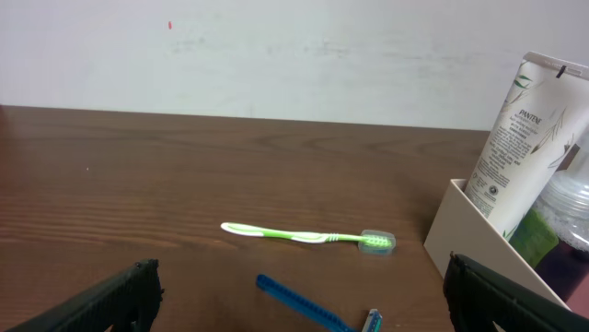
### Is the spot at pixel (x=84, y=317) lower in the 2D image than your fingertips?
yes

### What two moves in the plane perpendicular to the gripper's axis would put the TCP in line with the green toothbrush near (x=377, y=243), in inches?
right: 3.4 inches; down: 5.4 inches

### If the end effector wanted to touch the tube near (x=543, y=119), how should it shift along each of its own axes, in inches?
right: 7.0 inches; up: 0.3 inches; forward: 5.4 inches

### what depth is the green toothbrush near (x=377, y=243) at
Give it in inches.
about 12.4 inches

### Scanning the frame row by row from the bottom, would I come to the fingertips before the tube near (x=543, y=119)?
yes

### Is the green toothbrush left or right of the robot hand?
right

